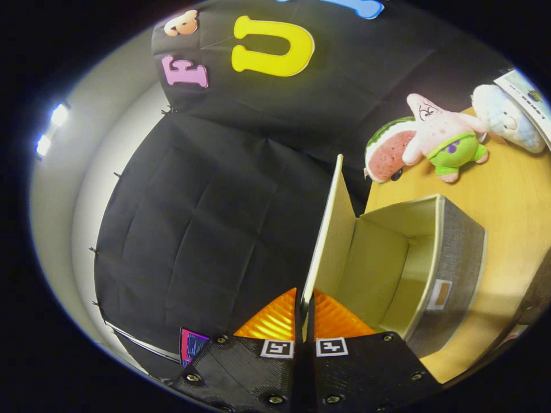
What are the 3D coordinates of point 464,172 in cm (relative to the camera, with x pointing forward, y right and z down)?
(24.5, 39.9, -9.5)

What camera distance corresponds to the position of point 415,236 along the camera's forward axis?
29.7 cm

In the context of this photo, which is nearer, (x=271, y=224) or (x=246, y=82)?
(x=246, y=82)

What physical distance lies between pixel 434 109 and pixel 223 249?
1.016m

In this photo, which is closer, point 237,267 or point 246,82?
point 246,82

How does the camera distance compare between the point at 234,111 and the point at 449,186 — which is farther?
the point at 234,111

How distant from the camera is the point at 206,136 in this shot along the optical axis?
1.036 metres

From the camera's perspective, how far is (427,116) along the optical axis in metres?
0.267

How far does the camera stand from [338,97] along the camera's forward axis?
51.0 centimetres

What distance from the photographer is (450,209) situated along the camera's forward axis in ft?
0.473

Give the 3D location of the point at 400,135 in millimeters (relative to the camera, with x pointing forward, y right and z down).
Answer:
(375, 310, -217)

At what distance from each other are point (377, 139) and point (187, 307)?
1.182 meters

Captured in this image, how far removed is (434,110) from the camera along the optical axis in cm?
25.3

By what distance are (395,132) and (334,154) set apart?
49.7 centimetres

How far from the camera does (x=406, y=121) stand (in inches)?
13.98

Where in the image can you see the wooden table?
[514,194]

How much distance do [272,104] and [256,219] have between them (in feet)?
2.069

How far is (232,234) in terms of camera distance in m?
0.919
